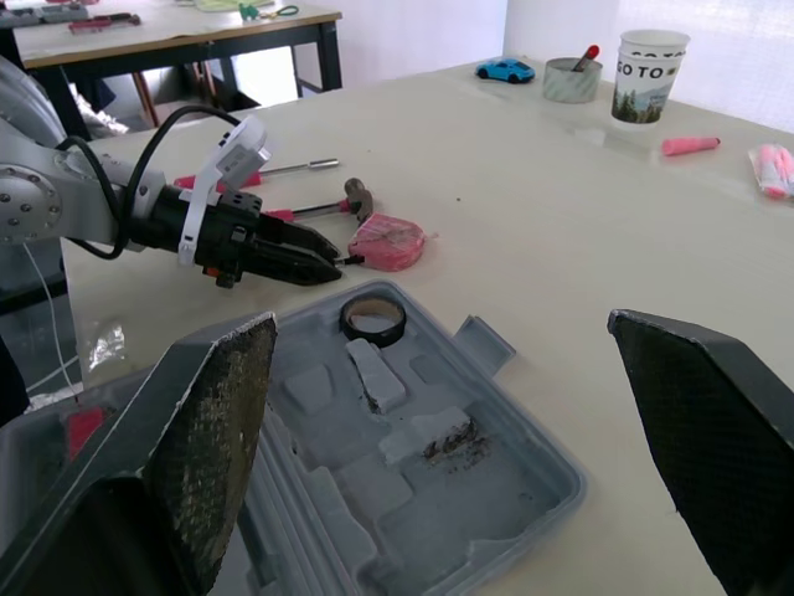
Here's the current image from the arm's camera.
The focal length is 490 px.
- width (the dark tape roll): 46 mm
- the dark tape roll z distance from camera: 337 mm
